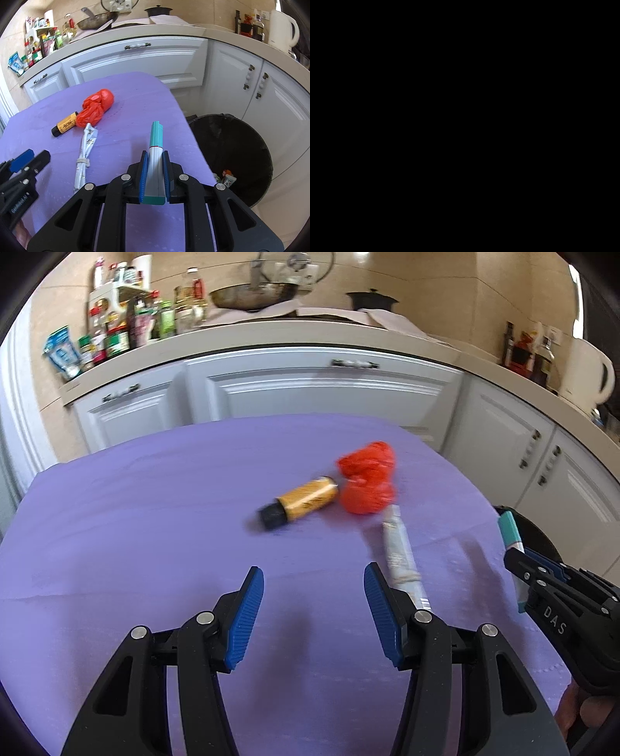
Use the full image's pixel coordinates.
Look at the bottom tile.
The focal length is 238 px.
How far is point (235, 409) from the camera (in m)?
0.502
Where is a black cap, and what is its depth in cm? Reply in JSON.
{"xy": [274, 516], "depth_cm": 18.4}
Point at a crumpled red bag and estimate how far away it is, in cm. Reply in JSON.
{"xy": [366, 483], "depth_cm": 19.3}
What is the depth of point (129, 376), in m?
0.380
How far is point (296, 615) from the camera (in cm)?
14.1
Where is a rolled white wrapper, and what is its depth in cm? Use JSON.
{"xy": [401, 558], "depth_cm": 15.9}
